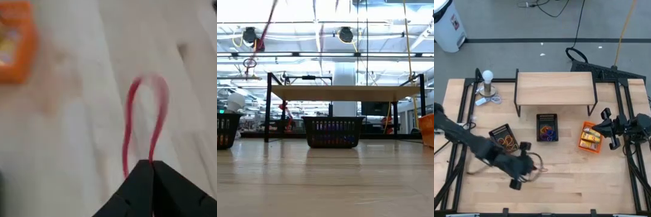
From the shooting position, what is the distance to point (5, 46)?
40.0cm

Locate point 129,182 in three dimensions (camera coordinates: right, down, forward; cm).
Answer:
(0.7, 2.3, 8.2)

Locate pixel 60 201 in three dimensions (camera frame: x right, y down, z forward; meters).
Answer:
(-0.056, 0.110, 0.313)

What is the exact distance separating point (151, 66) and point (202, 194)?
327 mm

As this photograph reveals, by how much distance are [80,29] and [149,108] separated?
183 mm

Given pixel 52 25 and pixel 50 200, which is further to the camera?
pixel 52 25

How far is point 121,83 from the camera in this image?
380 millimetres

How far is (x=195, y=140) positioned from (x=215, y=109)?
0.050 m

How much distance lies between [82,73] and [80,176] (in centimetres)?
15.3

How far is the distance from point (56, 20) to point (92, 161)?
0.844 feet

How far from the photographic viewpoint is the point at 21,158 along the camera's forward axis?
34.8 centimetres

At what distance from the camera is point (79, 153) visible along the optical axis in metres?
0.339

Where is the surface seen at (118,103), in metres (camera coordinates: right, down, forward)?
(0.015, -0.006, 0.364)

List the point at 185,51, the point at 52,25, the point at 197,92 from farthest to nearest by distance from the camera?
1. the point at 52,25
2. the point at 185,51
3. the point at 197,92

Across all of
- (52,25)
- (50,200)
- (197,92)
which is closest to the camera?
(50,200)

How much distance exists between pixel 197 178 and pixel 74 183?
145mm

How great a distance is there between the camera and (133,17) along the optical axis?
438mm

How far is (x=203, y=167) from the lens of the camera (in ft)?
1.002

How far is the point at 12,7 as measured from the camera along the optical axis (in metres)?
0.411

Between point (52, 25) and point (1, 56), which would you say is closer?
point (1, 56)

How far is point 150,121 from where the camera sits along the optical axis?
13.55 inches

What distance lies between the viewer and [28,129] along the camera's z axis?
0.367 metres
